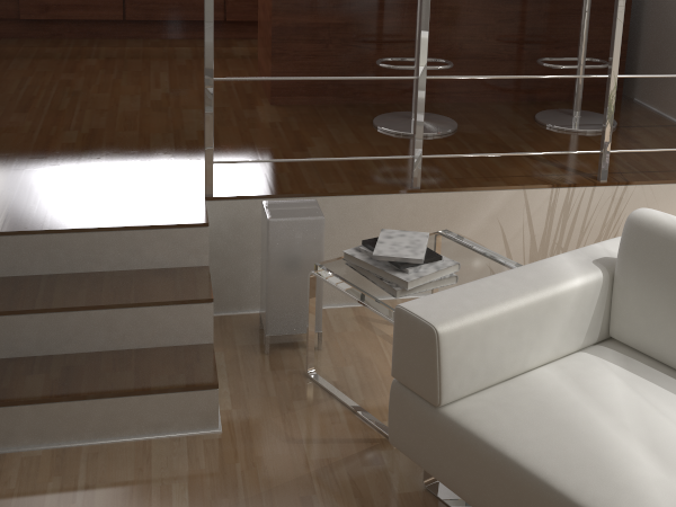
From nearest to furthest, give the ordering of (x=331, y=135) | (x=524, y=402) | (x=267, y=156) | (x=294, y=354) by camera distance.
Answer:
(x=524, y=402) < (x=294, y=354) < (x=267, y=156) < (x=331, y=135)

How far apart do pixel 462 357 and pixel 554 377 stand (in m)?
0.27

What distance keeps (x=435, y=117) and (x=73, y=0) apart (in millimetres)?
2689

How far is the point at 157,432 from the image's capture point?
9.73ft

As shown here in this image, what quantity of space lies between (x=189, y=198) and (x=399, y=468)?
1221 millimetres

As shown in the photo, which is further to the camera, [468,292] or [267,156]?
[267,156]

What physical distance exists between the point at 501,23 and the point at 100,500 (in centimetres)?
306

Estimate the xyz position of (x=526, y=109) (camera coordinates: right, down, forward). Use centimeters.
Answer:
(93, -71, 480)

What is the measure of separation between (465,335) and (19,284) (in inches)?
59.4

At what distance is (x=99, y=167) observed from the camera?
12.4 feet

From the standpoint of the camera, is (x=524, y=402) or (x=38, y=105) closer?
(x=524, y=402)

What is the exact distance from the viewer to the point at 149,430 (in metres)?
2.96

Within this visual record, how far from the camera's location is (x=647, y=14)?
4855mm

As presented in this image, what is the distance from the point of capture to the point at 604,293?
2675mm

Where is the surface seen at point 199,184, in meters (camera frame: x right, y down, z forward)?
(-0.50, -0.26, 3.63)

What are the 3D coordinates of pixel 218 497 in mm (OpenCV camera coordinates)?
(-308, 624, 2721)

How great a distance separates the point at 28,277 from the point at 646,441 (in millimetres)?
1954

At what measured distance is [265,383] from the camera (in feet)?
10.7

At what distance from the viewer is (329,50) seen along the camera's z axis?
15.3 feet

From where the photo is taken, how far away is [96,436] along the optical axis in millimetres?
2935

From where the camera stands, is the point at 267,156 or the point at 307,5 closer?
the point at 267,156

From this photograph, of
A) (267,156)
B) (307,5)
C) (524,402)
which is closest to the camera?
(524,402)

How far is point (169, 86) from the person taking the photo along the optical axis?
502 centimetres
